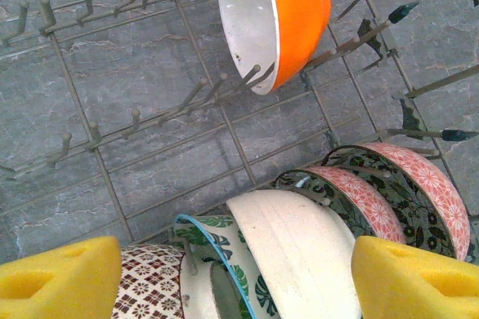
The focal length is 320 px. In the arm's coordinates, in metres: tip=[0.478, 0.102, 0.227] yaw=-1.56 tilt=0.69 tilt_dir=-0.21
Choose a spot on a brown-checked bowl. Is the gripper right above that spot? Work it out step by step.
Brown-checked bowl: pixel (147, 294)
Where the gripper would land: (208, 227)
Error right in the image ≈ -0.031 m
Error up in the image ≈ -0.033 m
Image right, in the arm's axes = (cos(yaw), sin(yaw)) = (cos(-1.56), sin(-1.56)) = (0.011, -1.000)
Image up, in the arm's axes = (-sin(yaw), cos(yaw)) = (1.000, 0.011)
Move = error right · image right + error up · image up = -0.031 · (0.011, -1.000) + (-0.033) · (1.000, 0.011) = (-0.033, 0.031) m
Goal = tip + move = (0.478, 0.102) + (-0.033, 0.031) = (0.445, 0.133) m
Length of the move = √((-0.033)² + 0.031²) = 0.045 m
Lined up (within 0.02 m)? 0.045 ≥ 0.02, so no
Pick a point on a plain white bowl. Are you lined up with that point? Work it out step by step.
Plain white bowl: pixel (298, 261)
Where the gripper would land: (208, 227)
Error right in the image ≈ 0.046 m
Error up in the image ≈ -0.016 m
Image right, in the arm's axes = (cos(yaw), sin(yaw)) = (cos(-1.56), sin(-1.56)) = (0.011, -1.000)
Image up, in the arm's axes = (-sin(yaw), cos(yaw)) = (1.000, 0.011)
Move = error right · image right + error up · image up = 0.046 · (0.011, -1.000) + (-0.016) · (1.000, 0.011) = (-0.015, -0.046) m
Goal = tip + move = (0.478, 0.102) + (-0.015, -0.046) = (0.463, 0.056) m
Length of the move = √((-0.015)² + (-0.046)²) = 0.048 m
Lined up (within 0.02 m)? 0.048 ≥ 0.02, so no
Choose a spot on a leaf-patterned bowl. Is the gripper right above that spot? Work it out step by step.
Leaf-patterned bowl: pixel (233, 261)
Where the gripper would land: (208, 227)
Error right in the image ≈ 0.013 m
Error up in the image ≈ -0.017 m
Image right, in the arm's axes = (cos(yaw), sin(yaw)) = (cos(-1.56), sin(-1.56)) = (0.011, -1.000)
Image up, in the arm's axes = (-sin(yaw), cos(yaw)) = (1.000, 0.011)
Move = error right · image right + error up · image up = 0.013 · (0.011, -1.000) + (-0.017) · (1.000, 0.011) = (-0.017, -0.013) m
Goal = tip + move = (0.478, 0.102) + (-0.017, -0.013) = (0.461, 0.089) m
Length of the move = √((-0.017)² + (-0.013)²) = 0.021 m
Lined up (within 0.02 m)? 0.021 ≥ 0.02, so no
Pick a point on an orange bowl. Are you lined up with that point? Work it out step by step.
Orange bowl: pixel (278, 8)
Where the gripper would land: (208, 227)
Error right in the image ≈ 0.034 m
Error up in the image ≈ 0.121 m
Image right, in the arm's axes = (cos(yaw), sin(yaw)) = (cos(-1.56), sin(-1.56)) = (0.011, -1.000)
Image up, in the arm's axes = (-sin(yaw), cos(yaw)) = (1.000, 0.011)
Move = error right · image right + error up · image up = 0.034 · (0.011, -1.000) + 0.121 · (1.000, 0.011) = (0.121, -0.033) m
Goal = tip + move = (0.478, 0.102) + (0.121, -0.033) = (0.599, 0.069) m
Length of the move = √(0.121² + (-0.033)²) = 0.125 m
Lined up (within 0.02 m)? 0.125 ≥ 0.02, so no
